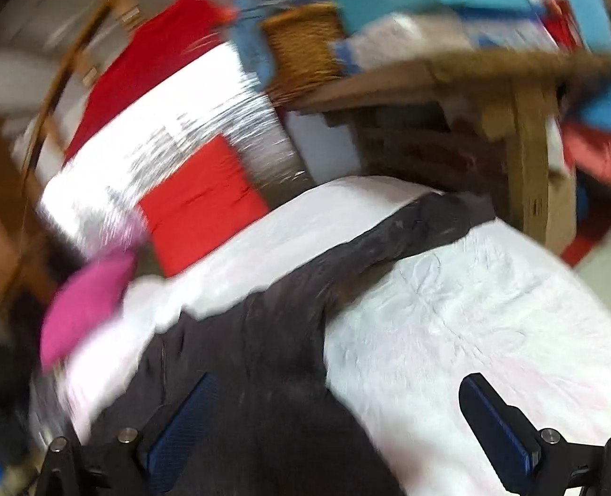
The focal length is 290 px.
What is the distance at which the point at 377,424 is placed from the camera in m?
0.23

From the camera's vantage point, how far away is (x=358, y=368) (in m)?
0.29

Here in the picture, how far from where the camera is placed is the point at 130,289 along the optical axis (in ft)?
2.53

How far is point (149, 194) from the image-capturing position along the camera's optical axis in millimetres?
972

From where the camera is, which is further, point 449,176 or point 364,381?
point 449,176

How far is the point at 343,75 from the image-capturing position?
57.4 centimetres

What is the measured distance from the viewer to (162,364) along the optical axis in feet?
1.47

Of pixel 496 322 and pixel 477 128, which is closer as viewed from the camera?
pixel 496 322

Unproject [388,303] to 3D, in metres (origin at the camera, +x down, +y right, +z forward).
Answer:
(0.068, 0.103, 0.346)

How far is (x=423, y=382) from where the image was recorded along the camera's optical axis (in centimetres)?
24.1

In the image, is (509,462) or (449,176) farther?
(449,176)

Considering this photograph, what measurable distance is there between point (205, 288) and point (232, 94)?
0.71 meters

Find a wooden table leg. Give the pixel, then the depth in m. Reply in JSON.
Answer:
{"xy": [532, 163], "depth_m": 0.406}

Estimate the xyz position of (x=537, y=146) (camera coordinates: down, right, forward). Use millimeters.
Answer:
(-212, 421, 390)

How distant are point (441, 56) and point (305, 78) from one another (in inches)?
16.26

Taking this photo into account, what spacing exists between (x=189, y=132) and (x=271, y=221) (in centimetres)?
52.4

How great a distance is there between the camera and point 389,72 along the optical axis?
357 mm

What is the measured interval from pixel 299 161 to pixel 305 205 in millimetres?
418
